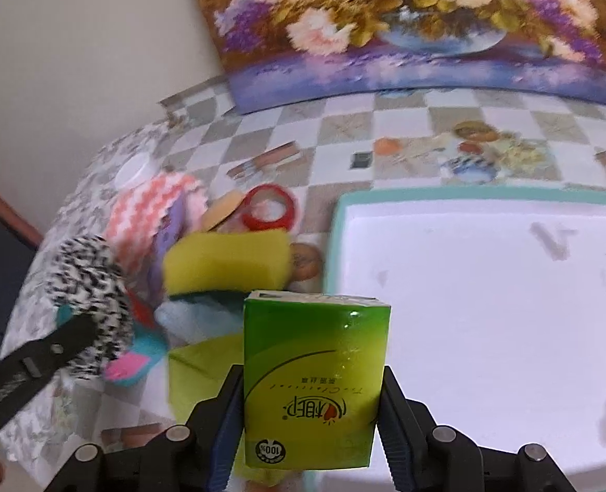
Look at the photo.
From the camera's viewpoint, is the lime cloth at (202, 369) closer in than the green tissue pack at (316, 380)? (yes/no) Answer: No.
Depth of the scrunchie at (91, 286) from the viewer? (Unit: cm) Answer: Looks like 16.3 centimeters.
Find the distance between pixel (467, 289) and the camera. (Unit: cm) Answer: Somewhere near 21.6 centimeters.
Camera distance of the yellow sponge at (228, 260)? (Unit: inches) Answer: About 8.9 inches.
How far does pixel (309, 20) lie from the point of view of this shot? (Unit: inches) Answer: 13.9 inches, roughly.
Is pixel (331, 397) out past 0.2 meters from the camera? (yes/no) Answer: No.
